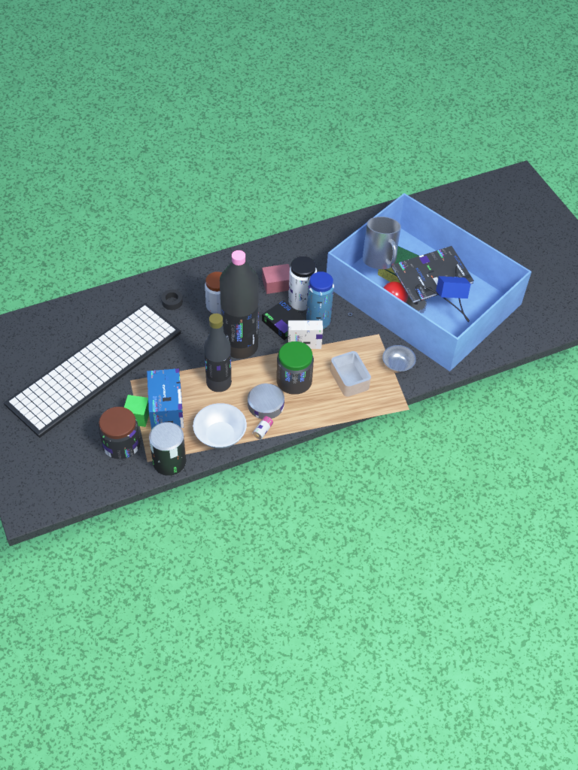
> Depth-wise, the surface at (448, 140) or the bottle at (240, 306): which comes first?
the bottle at (240, 306)
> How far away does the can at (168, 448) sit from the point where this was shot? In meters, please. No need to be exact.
~2.2 m
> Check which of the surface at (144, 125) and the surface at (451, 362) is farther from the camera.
the surface at (144, 125)
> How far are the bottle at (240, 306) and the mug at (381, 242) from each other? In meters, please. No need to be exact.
~0.4 m
